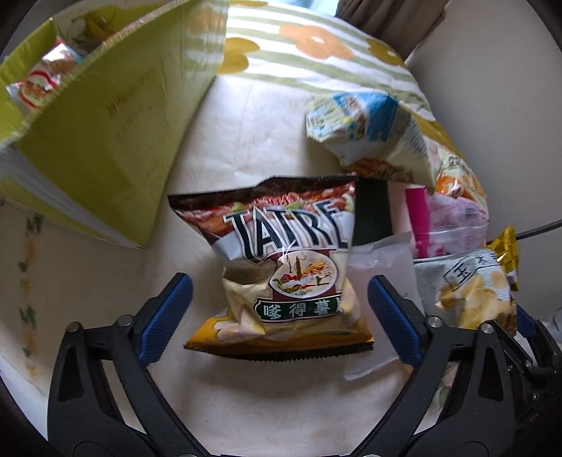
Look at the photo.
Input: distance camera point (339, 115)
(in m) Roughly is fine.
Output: 0.15 metres
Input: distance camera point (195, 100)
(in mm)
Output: 175 millimetres
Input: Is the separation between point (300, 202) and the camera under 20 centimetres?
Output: yep
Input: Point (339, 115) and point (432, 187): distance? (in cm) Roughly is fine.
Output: 10 centimetres
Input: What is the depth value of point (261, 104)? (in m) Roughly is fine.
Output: 0.22 metres
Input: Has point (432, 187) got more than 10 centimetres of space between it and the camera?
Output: yep
